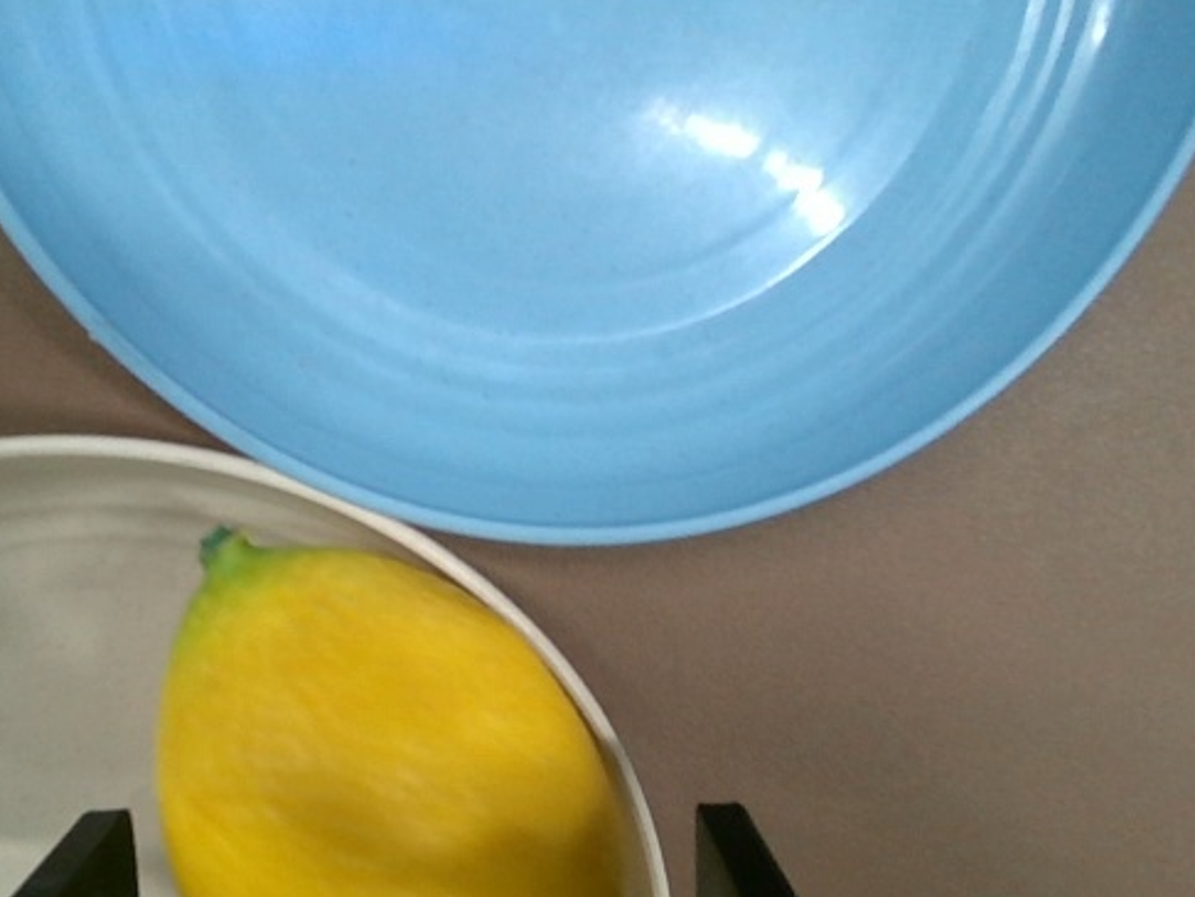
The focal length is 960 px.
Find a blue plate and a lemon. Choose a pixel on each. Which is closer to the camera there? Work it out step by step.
Blue plate: at (591, 210), depth ≈ 16.0 cm
Lemon: at (389, 795), depth ≈ 12.8 cm
Depths: 12.8 < 16.0
Closer: lemon
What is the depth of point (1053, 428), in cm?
18.0
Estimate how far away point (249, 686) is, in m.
0.133
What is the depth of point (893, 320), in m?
0.160
